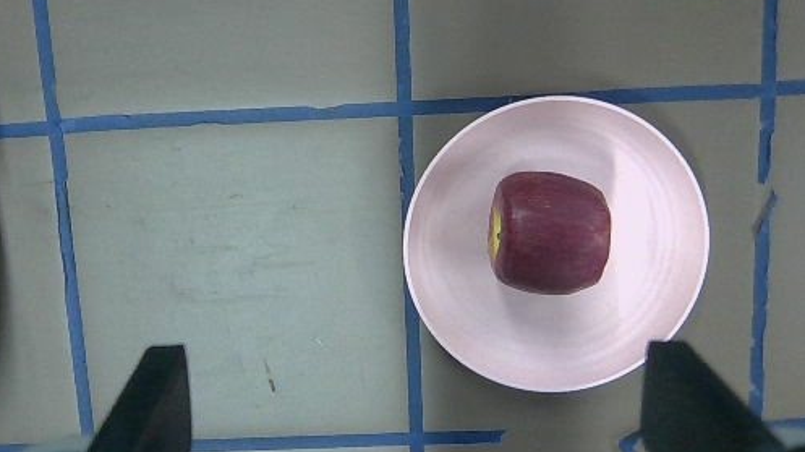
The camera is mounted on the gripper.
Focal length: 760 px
- How far should the hand move laterally to line up with the apple? (Unit: millimeters)
- 93 millimeters to the right.
- Along the approach direction, how far is the apple past the fingertips? (Unit: millimeters)
- 275 millimeters.
